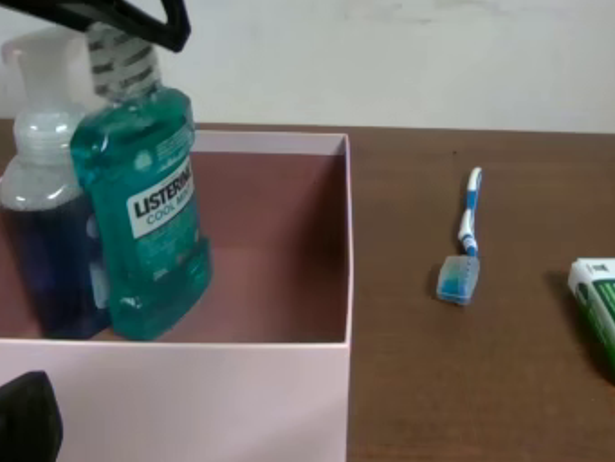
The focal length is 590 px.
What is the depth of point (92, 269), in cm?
31.8
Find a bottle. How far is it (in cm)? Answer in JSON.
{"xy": [134, 138], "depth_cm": 28.4}
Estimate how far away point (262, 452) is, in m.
0.24
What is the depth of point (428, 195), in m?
0.50
